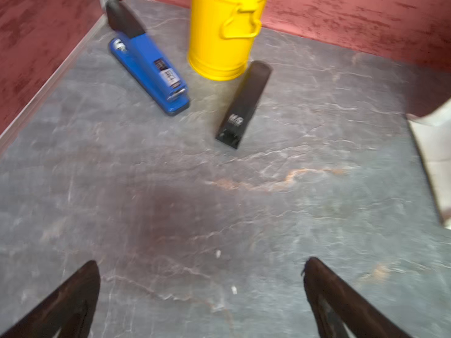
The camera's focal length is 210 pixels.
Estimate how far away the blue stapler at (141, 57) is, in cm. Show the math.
Real size ~ 14.6 cm
Edge pixels: (106, 11), (181, 111)
Apparent size = sqrt((181 - 106)**2 + (111 - 11)**2) = 125 px
Distance from the camera = focal length * real size / apparent size = 210 * 14.6 / 125 = 24.5 cm
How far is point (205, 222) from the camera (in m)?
0.202
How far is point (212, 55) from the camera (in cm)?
26.5
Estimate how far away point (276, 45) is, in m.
0.354
